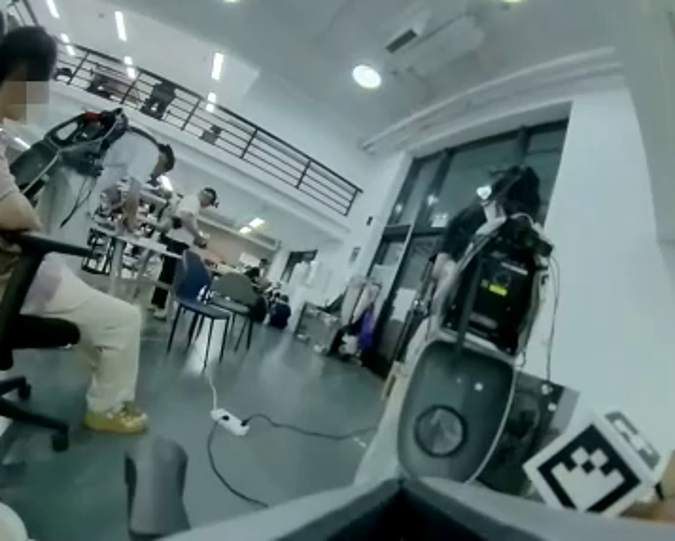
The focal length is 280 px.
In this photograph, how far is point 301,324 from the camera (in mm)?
5672

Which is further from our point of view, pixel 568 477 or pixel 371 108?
pixel 371 108

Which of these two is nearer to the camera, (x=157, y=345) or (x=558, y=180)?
(x=157, y=345)

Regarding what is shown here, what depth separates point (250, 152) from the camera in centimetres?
567.6

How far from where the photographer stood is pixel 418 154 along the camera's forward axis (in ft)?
18.790

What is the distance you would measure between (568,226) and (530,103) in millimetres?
2295

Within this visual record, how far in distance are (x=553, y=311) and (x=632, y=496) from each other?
286.8 centimetres

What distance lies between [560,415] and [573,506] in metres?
1.952

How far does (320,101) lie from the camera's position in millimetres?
6220

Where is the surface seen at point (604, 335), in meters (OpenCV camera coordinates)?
(2.253, 0.450, 1.749)

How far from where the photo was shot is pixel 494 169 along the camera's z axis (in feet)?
13.440

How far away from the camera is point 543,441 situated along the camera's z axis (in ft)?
4.188

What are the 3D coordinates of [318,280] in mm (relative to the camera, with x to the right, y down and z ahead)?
(-408, 215, 6249)

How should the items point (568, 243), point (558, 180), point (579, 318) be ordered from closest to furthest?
1. point (579, 318)
2. point (568, 243)
3. point (558, 180)

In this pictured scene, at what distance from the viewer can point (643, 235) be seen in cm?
173.3

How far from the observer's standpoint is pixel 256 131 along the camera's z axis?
18.845 ft

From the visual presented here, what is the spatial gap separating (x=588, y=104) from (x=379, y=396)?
4567 millimetres

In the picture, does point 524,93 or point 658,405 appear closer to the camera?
point 658,405

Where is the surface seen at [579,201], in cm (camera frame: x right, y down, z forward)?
(247.3, -87.4, 241.0)

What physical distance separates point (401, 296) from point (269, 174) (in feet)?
11.437

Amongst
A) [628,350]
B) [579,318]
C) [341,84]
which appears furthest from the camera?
[341,84]

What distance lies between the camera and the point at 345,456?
141.6cm

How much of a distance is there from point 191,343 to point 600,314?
12.413 ft
